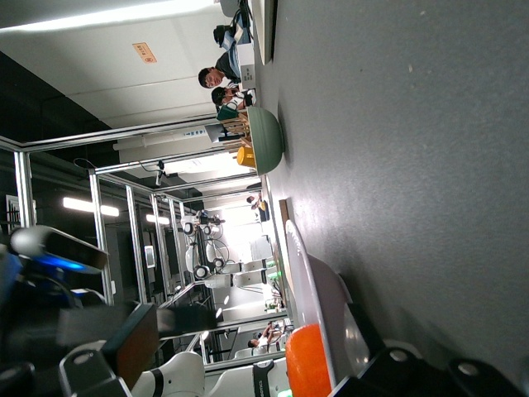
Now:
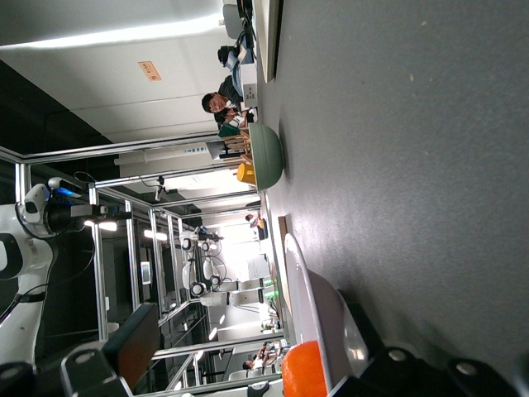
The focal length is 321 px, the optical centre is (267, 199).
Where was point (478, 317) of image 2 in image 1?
[475, 308]
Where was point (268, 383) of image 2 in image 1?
[273, 361]
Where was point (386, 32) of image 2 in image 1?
[384, 19]
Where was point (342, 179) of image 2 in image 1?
[342, 167]
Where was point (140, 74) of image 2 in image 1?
[135, 57]
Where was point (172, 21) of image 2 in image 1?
[165, 0]
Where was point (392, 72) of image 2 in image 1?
[390, 61]
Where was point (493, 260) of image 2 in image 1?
[489, 255]
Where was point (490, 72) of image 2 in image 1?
[489, 68]
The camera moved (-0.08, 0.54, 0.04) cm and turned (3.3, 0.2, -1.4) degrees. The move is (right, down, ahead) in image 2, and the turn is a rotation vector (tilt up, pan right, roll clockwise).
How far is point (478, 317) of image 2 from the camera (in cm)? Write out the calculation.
Same point in image 1: (475, 308)
Lens distortion: small
Corrected for the turn = (475, 308) rotated by (-3.3, -0.2, 1.4) degrees = (475, 334)
Disparity in y = 334 - 317 = 17 px
Pixels from centre = 334 - 199 = 135 px
Depth = (focal length × move down - pixels from centre × move ahead) / disparity = (321 × 0.54 - 135 × 0.04) / 17 = (173.34 - 5.4) / 17 = 167.94 / 17 = 9.9 cm
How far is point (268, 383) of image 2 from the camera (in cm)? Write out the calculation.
Same point in image 1: (273, 361)
Lens distortion: small
Corrected for the turn = (273, 361) rotated by (-3.3, -0.2, 1.4) degrees = (268, 385)
Disparity in y = 385 - 383 = 2 px, too small to triangulate
Depth by eye ≈ 78.5 cm
